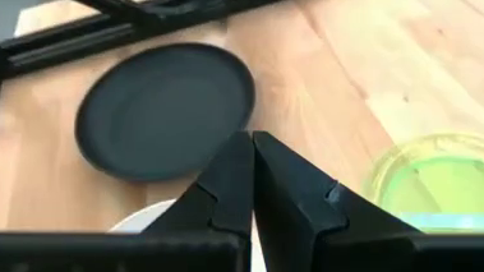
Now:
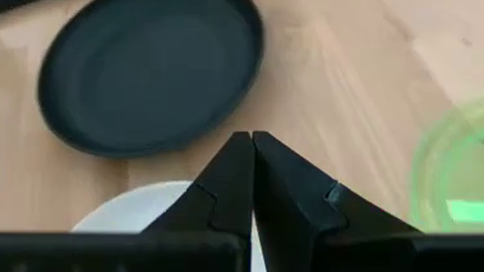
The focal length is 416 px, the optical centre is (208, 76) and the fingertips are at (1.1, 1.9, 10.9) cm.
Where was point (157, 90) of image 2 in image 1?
[170, 132]
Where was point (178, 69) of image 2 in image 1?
[187, 117]
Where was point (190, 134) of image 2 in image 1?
[196, 165]
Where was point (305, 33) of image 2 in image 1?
[287, 91]
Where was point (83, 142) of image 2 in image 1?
[112, 169]
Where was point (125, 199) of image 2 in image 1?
[140, 215]
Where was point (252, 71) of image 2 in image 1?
[245, 118]
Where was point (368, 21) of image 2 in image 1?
[334, 83]
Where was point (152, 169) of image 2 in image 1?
[166, 193]
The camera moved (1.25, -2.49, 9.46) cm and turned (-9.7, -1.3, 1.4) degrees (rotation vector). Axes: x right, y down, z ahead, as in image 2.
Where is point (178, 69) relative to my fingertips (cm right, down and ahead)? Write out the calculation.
Same point in image 1: (187, 117)
Lens distortion: small
Corrected for the turn = (187, 117) rotated by (9.7, 1.3, -1.4) degrees = (197, 47)
Shift in y = 47 − 69 = -22 px
Pixels from centre = 47 − 76 = -29 px
Depth = (focal length × move down − pixels from centre × move ahead) ÷ shift = (416 × (-2.49) − (-29) × 9.46) ÷ (-22) = (-1035.84 − (-274.34)) ÷ (-22) = -761.5 ÷ (-22) = 34.6 cm
Right of the camera = (x − centre x) × depth ÷ focal length = (178 − 208) × 34.6 ÷ 416 = -2.5 cm
Down from the camera = (y − centre y) × depth ÷ focal length = (69 − 76) × 34.6 ÷ 416 = -0.6 cm
Offset = (right, down, depth) − fingertips = (-2.5, -0.6, 34.6) − (1.1, 1.9, 10.9) = (-3.6, -2.5, 23.7) cm
Is that point where the fingertips would close? no
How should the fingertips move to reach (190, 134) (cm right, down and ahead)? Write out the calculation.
Same point in image 1: (196, 165)
Lens distortion: small
Corrected for the turn = (196, 165) rotated by (9.7, 1.3, -1.4) degrees = (207, 93)
Shift in y = 93 − 134 = -41 px
Pixels from centre = 93 − 76 = 17 px
Depth = (focal length × move down − pixels from centre × move ahead) ÷ shift = (416 × (-2.49) − 17 × 9.46) ÷ (-41) = (-1035.84 − 160.82) ÷ (-41) = -1196.66 ÷ (-41) = 29.2 cm
Right of the camera = (x − centre x) × depth ÷ focal length = (190 − 208) × 29.2 ÷ 416 = -1.3 cm
Down from the camera = (y − centre y) × depth ÷ focal length = (134 − 76) × 29.2 ÷ 416 = 4.1 cm
Offset = (right, down, depth) − fingertips = (-1.3, 4.1, 29.2) − (1.1, 1.9, 10.9) = (-2.4, 2.2, 18.3) cm
Is that point where the fingertips would close? no
